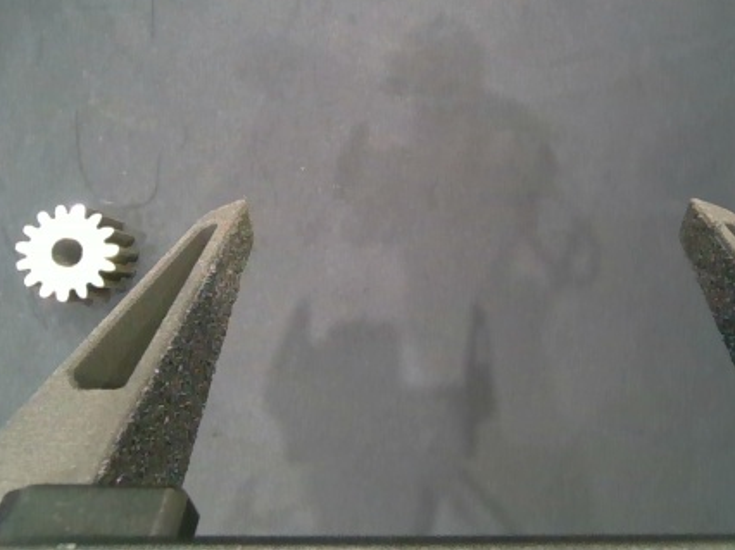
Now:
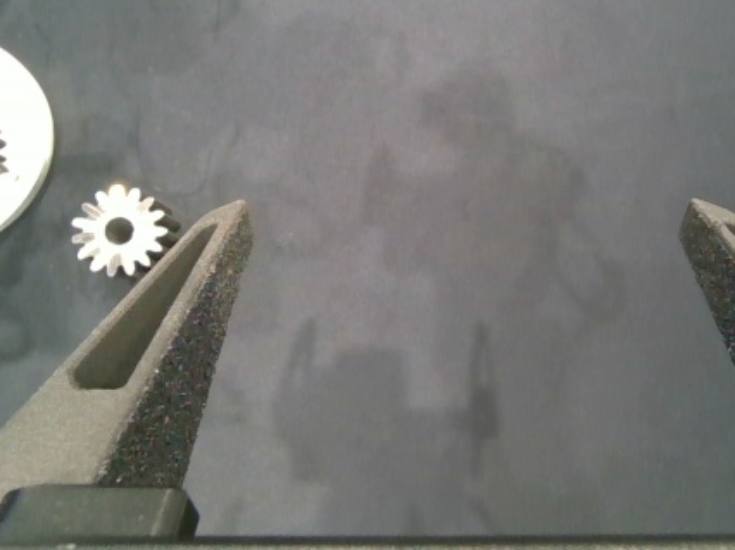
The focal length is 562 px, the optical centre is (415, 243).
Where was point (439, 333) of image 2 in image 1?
[414, 328]
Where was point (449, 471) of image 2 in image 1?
[435, 466]
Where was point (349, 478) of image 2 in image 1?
[334, 482]
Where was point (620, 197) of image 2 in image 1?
[590, 172]
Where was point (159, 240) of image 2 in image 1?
[112, 258]
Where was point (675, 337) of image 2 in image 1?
[653, 310]
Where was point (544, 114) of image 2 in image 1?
[506, 91]
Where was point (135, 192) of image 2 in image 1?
[80, 209]
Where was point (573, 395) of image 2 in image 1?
[555, 378]
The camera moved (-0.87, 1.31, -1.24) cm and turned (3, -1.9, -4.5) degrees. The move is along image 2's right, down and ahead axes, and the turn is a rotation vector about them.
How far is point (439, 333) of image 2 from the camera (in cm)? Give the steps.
Same point in image 1: (414, 328)
Lens distortion: small
With the camera's turn undone = (414, 328) rotated by (-3, 1.9, 4.5) degrees = (425, 359)
Parallax in y = 359 − 333 = 26 px
Pixels from centre = 359 − 243 = 116 px
Depth = (focal length × move down − pixels from centre × move ahead) ÷ parallax = (562 × 1.31 − 116 × (-1.24)) ÷ 26 = (736.22 − (-143.84)) ÷ 26 = 880.06 ÷ 26 = 33.8 cm
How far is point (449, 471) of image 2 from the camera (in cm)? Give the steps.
Same point in image 1: (435, 466)
Lens distortion: small
With the camera's turn undone = (435, 466) rotated by (-3, 1.9, 4.5) degrees = (435, 503)
Parallax in y = 503 − 471 = 32 px
Pixels from centre = 503 − 243 = 260 px
Depth = (focal length × move down − pixels from centre × move ahead) ÷ parallax = (562 × 1.31 − 260 × (-1.24)) ÷ 32 = (736.22 − (-322.4)) ÷ 32 = 1058.62 ÷ 32 = 33.1 cm
